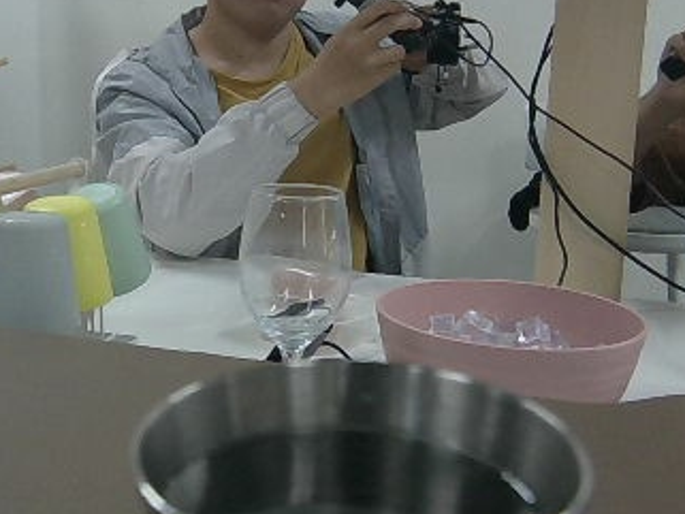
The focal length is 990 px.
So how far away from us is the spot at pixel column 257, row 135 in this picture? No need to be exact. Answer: about 1188 millimeters
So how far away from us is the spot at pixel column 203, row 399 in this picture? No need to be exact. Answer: about 256 millimeters
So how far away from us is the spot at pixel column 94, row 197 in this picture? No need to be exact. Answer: about 808 millimeters
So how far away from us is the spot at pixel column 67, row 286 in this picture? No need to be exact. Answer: about 713 millimeters
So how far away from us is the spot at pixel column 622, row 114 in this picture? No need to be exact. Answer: about 1097 millimeters
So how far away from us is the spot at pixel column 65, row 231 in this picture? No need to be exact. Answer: about 712 millimeters
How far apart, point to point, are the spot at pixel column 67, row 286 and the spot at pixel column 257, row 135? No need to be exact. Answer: about 513 millimeters
